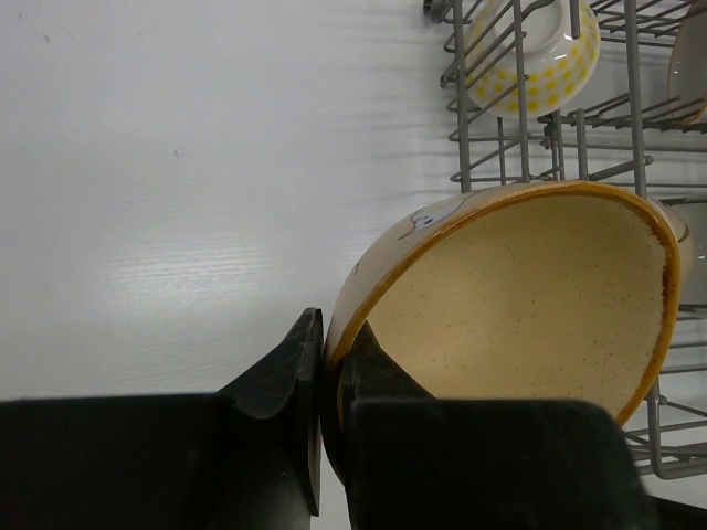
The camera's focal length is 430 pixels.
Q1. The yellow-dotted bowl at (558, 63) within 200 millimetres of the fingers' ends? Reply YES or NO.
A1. NO

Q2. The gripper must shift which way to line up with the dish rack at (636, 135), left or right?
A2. Right

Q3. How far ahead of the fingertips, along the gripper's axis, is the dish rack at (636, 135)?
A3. 103 millimetres

